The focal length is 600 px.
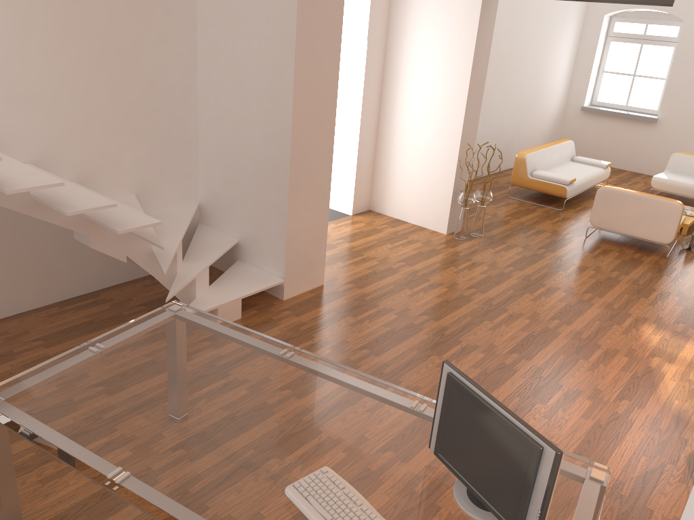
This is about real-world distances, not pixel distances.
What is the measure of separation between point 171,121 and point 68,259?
138cm

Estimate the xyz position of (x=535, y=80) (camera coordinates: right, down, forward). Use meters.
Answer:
(3.19, -3.03, 10.14)

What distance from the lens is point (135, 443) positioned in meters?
2.19

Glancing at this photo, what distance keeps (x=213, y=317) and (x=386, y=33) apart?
475cm

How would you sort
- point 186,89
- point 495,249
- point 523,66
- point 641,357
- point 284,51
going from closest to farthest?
point 284,51 < point 641,357 < point 186,89 < point 495,249 < point 523,66

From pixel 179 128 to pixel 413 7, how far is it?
9.93 ft

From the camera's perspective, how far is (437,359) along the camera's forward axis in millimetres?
4342

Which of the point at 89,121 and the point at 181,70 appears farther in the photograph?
the point at 181,70

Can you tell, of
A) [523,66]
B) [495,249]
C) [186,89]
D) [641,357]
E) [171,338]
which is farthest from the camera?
[523,66]

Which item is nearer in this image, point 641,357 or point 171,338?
point 171,338

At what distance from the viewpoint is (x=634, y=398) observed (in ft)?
13.4

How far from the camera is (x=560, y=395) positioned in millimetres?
4035

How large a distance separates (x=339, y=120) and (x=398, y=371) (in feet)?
12.5

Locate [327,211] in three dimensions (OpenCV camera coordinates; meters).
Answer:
(-0.16, -0.41, 5.10)

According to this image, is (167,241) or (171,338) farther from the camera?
(167,241)

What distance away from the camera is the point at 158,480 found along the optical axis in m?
2.03

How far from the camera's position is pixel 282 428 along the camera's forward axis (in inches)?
91.6

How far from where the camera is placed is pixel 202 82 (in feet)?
16.4

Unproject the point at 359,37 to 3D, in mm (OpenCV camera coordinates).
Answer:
(137, -2438, 6582)

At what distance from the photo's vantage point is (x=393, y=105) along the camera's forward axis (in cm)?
694

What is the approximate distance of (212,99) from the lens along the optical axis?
16.3 ft

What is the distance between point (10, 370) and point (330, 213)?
4.91m

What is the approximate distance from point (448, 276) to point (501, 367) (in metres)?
1.59
